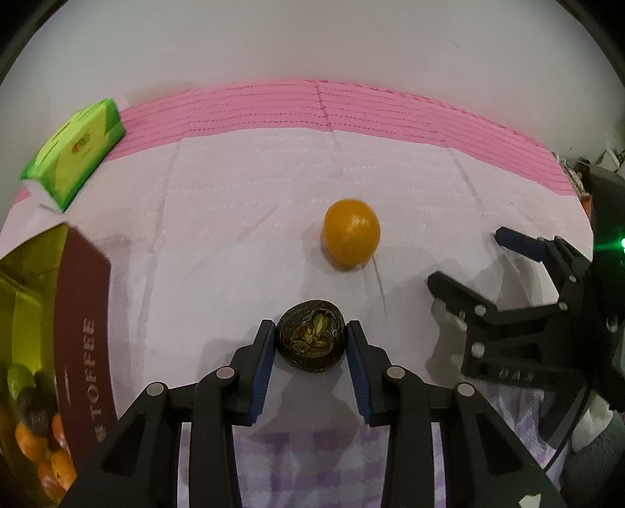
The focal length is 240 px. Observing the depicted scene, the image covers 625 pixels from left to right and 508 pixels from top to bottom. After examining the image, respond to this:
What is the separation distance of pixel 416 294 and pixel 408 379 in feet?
0.297

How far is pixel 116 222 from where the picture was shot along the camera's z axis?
152 mm

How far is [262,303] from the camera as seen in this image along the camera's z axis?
13.8 centimetres

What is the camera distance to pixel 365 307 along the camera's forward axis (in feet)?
0.468

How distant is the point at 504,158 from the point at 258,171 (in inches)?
14.52

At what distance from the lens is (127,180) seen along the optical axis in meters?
0.173

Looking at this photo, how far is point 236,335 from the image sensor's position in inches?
5.04

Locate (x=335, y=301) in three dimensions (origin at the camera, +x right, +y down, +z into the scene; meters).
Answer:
(0.014, 0.021, 0.142)

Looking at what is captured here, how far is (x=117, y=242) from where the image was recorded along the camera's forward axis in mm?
145

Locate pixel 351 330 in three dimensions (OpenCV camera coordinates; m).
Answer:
(0.018, 0.029, 0.105)

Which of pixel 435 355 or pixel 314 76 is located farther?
pixel 314 76

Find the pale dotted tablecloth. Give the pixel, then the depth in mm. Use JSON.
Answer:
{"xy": [234, 218], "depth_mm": 161}

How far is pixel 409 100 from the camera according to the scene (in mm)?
285

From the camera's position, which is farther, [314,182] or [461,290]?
[314,182]

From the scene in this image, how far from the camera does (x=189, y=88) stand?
9.98 inches

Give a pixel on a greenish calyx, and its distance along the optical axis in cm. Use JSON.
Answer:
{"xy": [311, 340], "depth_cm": 10.4}

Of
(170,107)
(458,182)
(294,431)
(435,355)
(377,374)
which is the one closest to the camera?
(377,374)

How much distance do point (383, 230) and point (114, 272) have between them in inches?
7.96

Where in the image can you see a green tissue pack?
(76, 150)

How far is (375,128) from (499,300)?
0.702ft
